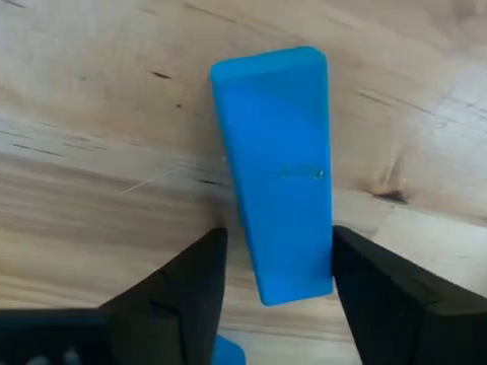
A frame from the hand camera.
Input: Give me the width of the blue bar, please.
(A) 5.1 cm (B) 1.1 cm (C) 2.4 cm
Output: C
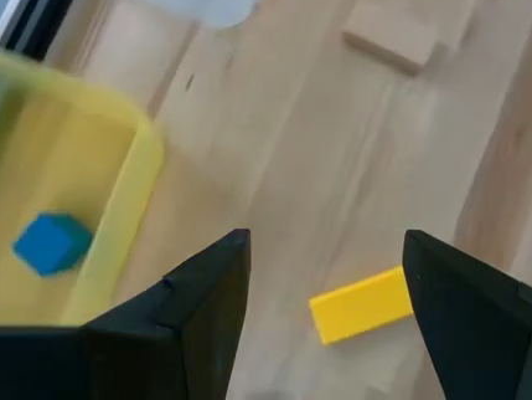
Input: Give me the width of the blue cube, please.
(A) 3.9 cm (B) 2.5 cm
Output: A
